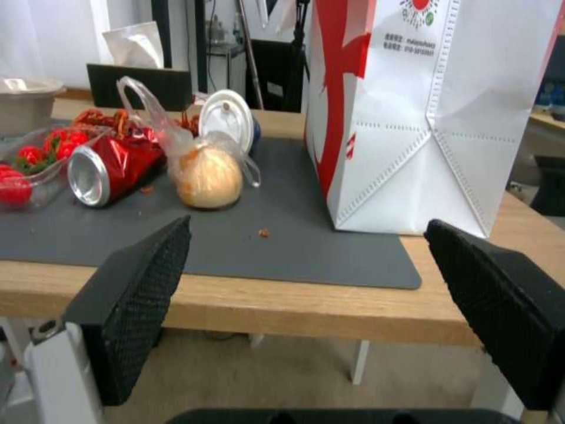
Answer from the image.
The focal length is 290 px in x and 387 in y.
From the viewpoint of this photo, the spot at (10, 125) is 48.8 cm away.
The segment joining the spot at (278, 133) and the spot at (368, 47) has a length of 38.9 cm.
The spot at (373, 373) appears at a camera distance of 119.4 cm.
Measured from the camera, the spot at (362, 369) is 113.8 cm away.
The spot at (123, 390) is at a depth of 7.3 cm.
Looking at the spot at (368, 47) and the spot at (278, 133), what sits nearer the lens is the spot at (368, 47).
